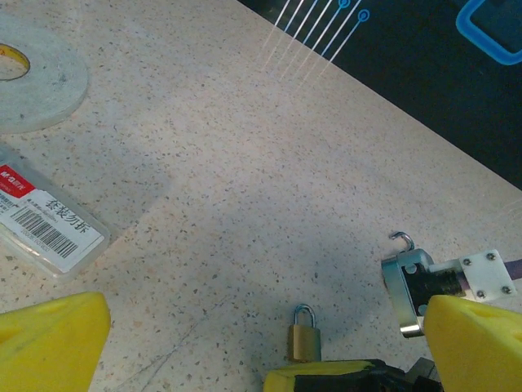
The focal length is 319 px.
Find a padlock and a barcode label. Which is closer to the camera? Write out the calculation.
Padlock: pixel (304, 338), depth: about 23.3 cm
Barcode label: pixel (45, 229), depth: about 18.5 cm
Comparison: 18.5 < 23.3
Closer: barcode label
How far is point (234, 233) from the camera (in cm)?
26.7
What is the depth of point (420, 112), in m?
0.58
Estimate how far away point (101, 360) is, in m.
0.18
